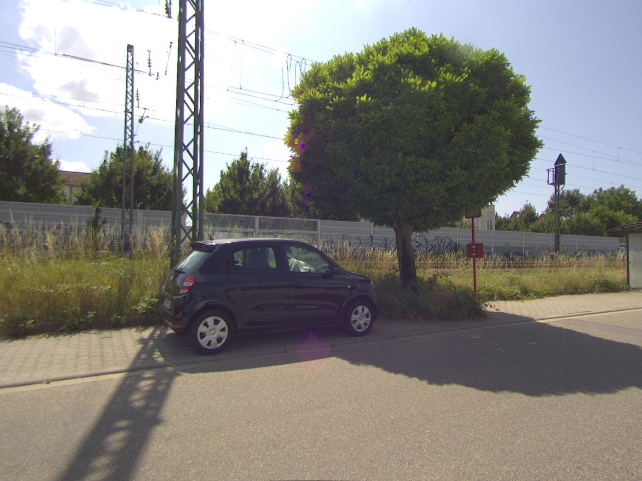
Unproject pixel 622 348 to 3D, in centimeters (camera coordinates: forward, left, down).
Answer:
(641, -484, 167)

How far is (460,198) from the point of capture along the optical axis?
782cm

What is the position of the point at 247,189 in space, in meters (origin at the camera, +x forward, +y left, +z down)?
(30.23, 5.67, -3.76)

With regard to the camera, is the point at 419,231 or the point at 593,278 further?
the point at 593,278

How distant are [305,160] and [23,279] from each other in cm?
555

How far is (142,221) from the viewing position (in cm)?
2428

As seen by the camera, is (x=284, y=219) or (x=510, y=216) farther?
(x=510, y=216)

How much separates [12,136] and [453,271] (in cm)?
2599

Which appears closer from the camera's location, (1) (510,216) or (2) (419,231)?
(2) (419,231)

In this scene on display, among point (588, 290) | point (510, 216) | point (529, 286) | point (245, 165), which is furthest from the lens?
point (510, 216)

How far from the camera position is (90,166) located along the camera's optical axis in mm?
26216

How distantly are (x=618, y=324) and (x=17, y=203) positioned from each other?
26242 mm

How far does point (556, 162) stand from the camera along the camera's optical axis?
1073 inches

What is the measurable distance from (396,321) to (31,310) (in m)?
6.51

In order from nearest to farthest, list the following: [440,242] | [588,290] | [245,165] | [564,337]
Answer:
[564,337] → [588,290] → [245,165] → [440,242]

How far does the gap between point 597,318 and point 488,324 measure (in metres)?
3.76

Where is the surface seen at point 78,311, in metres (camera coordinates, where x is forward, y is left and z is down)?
(6.69, 4.15, 1.16)

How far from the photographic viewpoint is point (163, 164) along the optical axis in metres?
29.0

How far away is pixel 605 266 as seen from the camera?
19138 millimetres

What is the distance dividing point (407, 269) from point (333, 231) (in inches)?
859

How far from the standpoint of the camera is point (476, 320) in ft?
27.2

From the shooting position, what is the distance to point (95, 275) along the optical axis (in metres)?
7.32

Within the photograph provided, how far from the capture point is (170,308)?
557 centimetres
